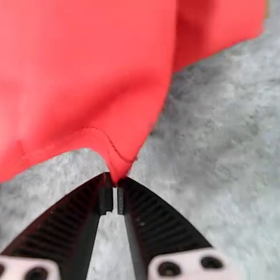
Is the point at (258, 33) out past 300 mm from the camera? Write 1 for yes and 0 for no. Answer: 0
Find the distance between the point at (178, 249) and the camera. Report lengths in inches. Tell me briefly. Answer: Relative to the camera, the point at (178, 249) sits at a depth of 3.3 in.
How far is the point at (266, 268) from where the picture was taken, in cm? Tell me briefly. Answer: The point at (266, 268) appears at a camera distance of 19.1 cm.
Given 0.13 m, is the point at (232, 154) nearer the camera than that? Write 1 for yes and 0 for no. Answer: 0
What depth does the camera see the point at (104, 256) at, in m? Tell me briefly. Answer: The point at (104, 256) has a depth from the camera of 0.186 m.
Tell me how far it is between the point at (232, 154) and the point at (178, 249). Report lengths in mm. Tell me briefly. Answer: The point at (178, 249) lies at a distance from the point at (232, 154) of about 97 mm.
